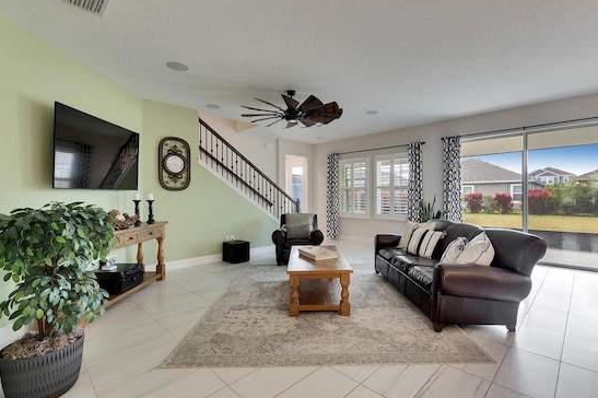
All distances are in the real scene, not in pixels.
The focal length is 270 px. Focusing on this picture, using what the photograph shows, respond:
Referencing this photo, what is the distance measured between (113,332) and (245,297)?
1.30 meters

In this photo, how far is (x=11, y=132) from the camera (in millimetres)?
2536

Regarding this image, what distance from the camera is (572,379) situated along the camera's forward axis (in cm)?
180

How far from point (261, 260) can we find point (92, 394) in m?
3.48

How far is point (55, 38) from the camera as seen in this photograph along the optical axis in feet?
9.07

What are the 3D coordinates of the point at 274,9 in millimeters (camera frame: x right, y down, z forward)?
(-194, -1575, 2235)

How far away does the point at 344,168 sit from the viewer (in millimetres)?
7609

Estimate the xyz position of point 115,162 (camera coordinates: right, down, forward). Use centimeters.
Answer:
(-239, -48, 365)

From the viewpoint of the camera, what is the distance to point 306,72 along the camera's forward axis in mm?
3416

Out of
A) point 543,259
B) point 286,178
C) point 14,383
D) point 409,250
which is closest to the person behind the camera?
point 14,383

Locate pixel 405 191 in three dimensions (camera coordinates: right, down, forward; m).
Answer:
(2.54, -0.18, 6.40)

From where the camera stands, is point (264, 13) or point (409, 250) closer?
point (264, 13)

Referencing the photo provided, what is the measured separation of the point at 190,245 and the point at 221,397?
3513 mm

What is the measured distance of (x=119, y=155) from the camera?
371 centimetres

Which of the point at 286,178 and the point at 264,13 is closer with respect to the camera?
the point at 264,13

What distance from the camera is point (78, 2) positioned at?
2.19 metres

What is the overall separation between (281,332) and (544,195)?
517 cm

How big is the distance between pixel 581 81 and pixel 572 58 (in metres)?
0.99

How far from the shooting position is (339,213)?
768 centimetres

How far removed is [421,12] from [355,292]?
303cm

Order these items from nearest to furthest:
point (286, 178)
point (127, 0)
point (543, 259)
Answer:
point (127, 0) < point (543, 259) < point (286, 178)

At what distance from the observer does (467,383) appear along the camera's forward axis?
5.90 ft

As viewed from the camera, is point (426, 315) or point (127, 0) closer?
point (127, 0)
